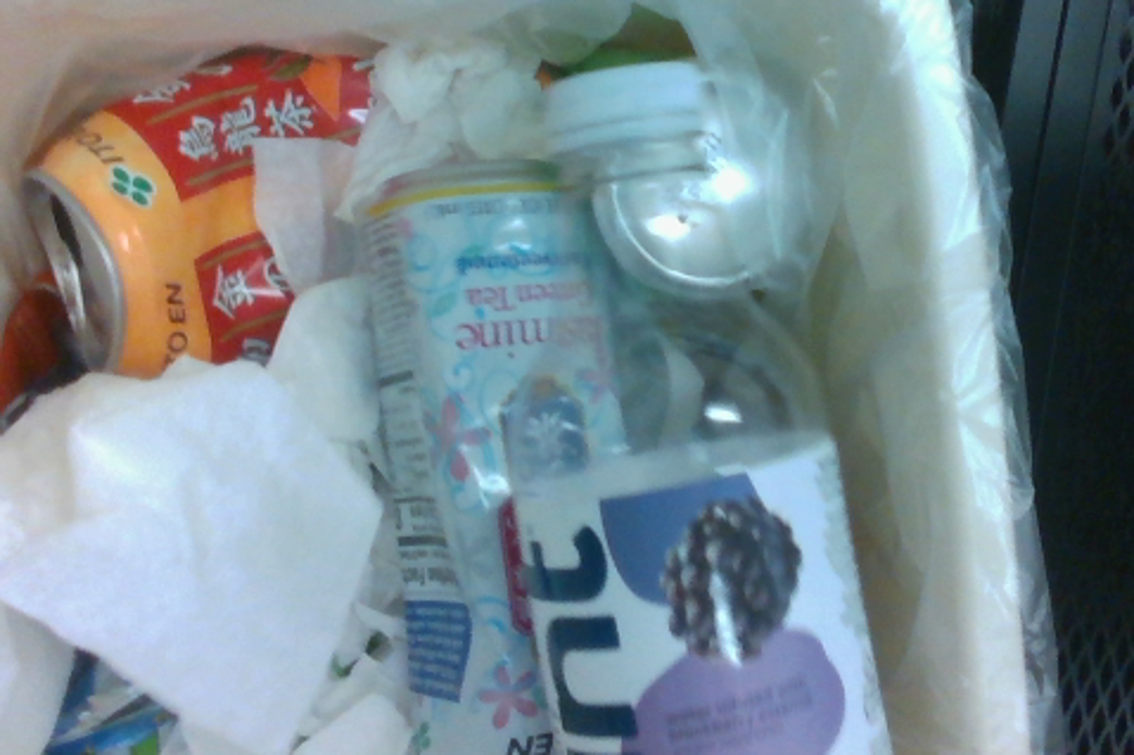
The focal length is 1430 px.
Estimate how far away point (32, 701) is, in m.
0.291
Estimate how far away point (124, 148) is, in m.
0.326
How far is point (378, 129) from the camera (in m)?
0.351
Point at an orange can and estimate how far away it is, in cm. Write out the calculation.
Position in the image: (141, 217)
Edge pixels: (177, 84), (272, 342)
Size in the image = √((272 - 177)² + (342 - 84)²) = 275 px
True size ≈ 6.4 cm
Depth = focal length × true size / size in the image = 1430 × 6.4 / 275 = 33.3 cm
